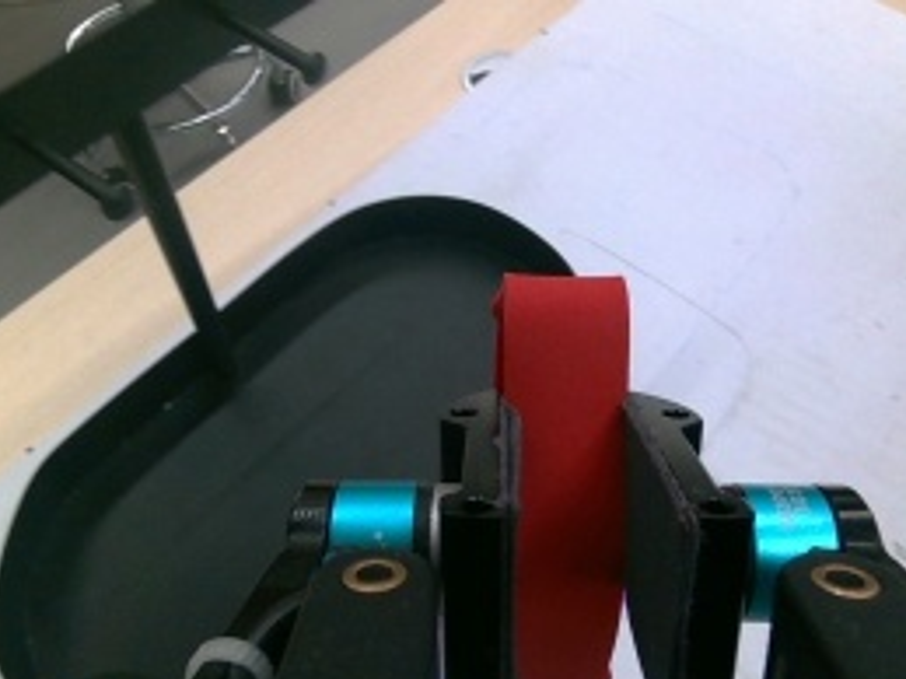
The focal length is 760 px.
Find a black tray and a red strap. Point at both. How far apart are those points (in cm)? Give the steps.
Black tray: pixel (148, 533), depth ≈ 32.7 cm
Red strap: pixel (564, 316), depth ≈ 10.3 cm
Difference in the image plane ≈ 17.0 cm
Depth difference = 32.7 - 10.3 = 22.4 cm
Distance = √(difference in the image plane² + depth difference²) = √(17.0² + 22.4²) = 28.1 cm
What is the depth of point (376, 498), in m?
0.086
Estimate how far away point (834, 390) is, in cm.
38.8
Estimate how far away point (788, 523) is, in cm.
8.0
